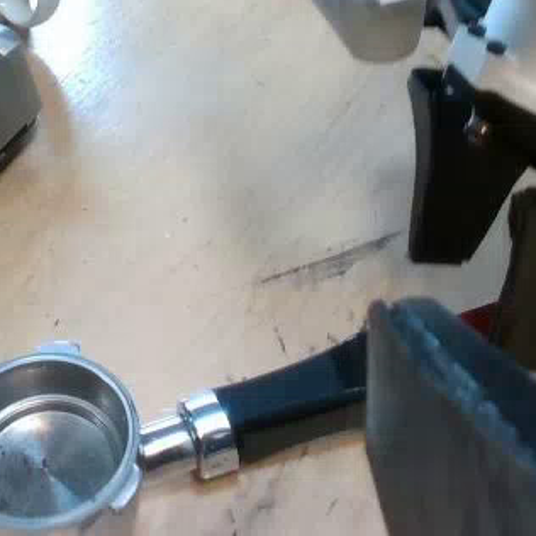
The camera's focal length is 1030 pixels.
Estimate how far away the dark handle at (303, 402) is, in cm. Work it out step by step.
Physical size: about 2.4 cm
Edges: (290, 365), (317, 437)
Size in the image = sqrt((317 - 290)^2 + (437 - 365)^2) = 77 px
Depth = focal length * physical size / size in the image = 1030 * 2.4 / 77 = 32.1 cm
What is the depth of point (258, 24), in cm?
55.3
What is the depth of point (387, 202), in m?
0.45
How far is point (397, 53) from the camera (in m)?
0.29
